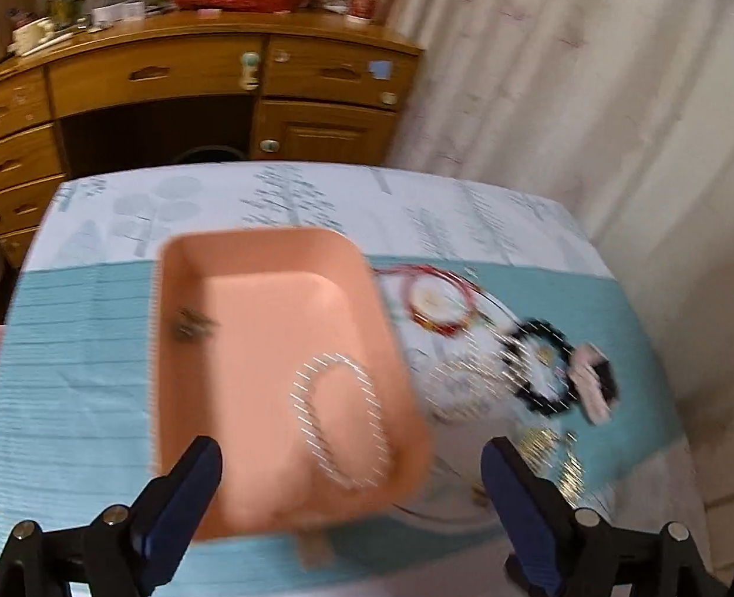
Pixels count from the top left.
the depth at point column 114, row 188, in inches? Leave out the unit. 10.8
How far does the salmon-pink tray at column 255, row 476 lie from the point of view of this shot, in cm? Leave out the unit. 17.1
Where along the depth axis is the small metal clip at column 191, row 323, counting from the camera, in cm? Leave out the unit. 20.6
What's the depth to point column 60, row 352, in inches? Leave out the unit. 6.9
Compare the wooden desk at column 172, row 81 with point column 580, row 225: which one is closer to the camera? point column 580, row 225
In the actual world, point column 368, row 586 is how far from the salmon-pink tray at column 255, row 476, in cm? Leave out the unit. 8.9
